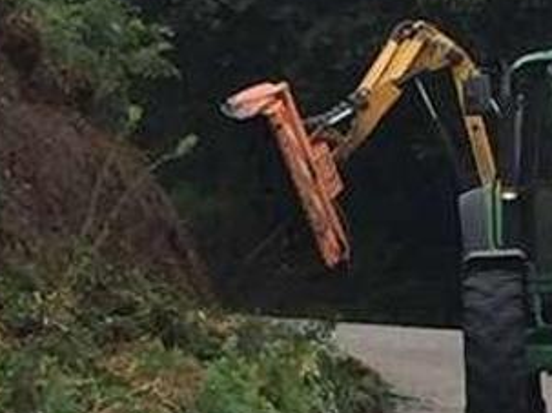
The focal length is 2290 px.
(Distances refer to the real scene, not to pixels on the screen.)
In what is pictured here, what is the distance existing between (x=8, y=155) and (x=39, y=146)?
72 centimetres

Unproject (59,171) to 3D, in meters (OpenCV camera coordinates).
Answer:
(-1.83, -0.29, 19.46)

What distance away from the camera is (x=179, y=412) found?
47.6ft

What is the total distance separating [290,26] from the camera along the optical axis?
36.9m

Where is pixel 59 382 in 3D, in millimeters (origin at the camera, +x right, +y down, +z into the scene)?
(-1284, 1047, 13687)

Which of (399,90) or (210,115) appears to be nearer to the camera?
(399,90)

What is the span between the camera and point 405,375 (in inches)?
1001

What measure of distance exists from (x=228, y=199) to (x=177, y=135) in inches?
56.7

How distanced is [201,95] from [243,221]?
239 centimetres

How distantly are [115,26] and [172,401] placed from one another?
9963 mm

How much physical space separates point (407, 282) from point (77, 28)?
2111 centimetres

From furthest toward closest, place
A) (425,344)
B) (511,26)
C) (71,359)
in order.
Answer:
(511,26), (425,344), (71,359)

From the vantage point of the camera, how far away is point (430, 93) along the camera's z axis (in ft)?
73.2

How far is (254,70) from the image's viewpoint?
126 feet

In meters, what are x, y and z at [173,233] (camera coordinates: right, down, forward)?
(-0.98, 0.26, 22.04)

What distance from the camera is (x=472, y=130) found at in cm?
2104

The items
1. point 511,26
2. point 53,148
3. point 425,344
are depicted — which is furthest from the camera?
point 511,26

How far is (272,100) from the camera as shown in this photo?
65.9 feet

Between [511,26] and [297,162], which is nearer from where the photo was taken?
[297,162]

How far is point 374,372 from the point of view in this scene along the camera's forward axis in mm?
23220

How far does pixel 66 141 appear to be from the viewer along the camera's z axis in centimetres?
2010

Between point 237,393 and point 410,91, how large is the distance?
10.6 meters

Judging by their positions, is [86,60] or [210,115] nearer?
[86,60]
